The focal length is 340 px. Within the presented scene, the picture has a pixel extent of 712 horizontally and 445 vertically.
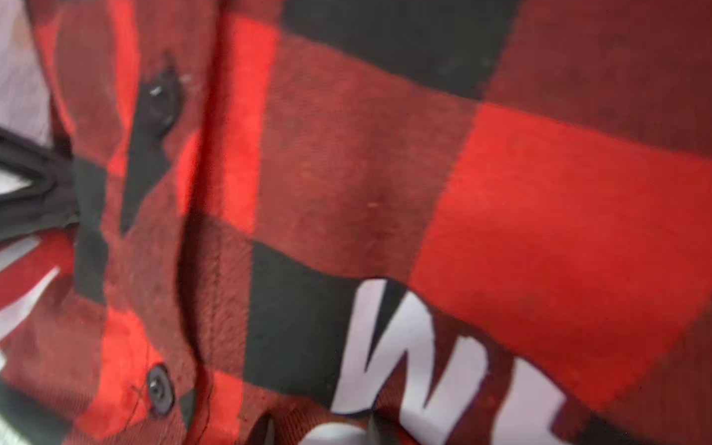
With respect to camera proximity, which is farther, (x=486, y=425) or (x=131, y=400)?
(x=131, y=400)

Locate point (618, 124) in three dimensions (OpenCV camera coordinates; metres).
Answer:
(0.047, -0.016, 0.067)

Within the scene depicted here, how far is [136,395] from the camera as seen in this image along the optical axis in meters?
0.110

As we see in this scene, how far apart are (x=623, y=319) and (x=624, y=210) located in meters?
0.021

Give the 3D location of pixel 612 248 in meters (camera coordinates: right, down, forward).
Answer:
(0.048, 0.005, 0.069)

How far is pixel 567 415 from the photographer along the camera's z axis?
80 mm

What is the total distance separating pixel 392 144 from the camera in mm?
75

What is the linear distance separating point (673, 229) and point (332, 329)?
0.073 meters

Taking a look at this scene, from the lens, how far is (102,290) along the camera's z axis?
4.54 inches

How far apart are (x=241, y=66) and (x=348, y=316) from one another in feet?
0.210

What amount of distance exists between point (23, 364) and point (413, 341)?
15.6cm

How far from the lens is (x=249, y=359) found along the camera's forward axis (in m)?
0.098

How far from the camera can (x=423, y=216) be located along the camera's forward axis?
8.0 centimetres

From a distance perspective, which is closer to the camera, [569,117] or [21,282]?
[569,117]

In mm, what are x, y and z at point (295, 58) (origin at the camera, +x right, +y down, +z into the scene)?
(-14, -33, 74)

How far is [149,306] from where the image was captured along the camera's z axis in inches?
4.06

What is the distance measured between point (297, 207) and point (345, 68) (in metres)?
0.031

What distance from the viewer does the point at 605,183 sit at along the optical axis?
0.068 meters

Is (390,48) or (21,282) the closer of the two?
(390,48)

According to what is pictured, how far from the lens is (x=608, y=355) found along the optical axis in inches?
3.00

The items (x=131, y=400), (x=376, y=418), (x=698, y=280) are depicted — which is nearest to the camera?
(x=698, y=280)

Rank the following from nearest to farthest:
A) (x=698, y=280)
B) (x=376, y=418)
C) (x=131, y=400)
1. (x=698, y=280)
2. (x=376, y=418)
3. (x=131, y=400)
